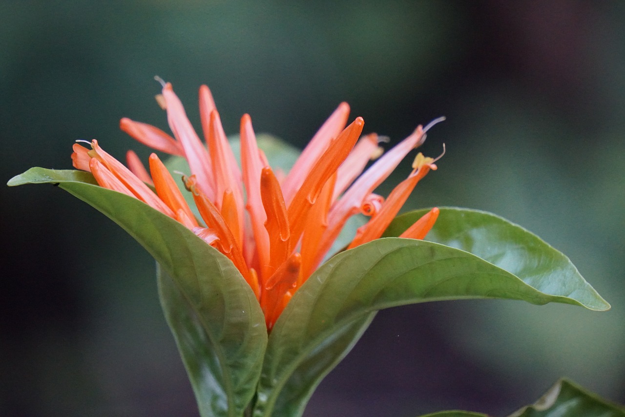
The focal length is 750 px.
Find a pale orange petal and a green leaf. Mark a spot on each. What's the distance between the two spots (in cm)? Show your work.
Pale orange petal: pixel (254, 189), depth ~ 13.3 cm
Green leaf: pixel (508, 252), depth ~ 13.3 cm
Offset in the image plane ~ 4.6 cm
Depth offset = 13.3 - 13.3 = 0.0 cm
Total distance = sqrt(offset in the image plane**2 + depth offset**2) = sqrt(4.6**2 + 0.0**2) = 4.6 cm
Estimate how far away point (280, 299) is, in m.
0.128
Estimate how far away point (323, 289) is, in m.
0.123
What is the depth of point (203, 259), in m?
0.115
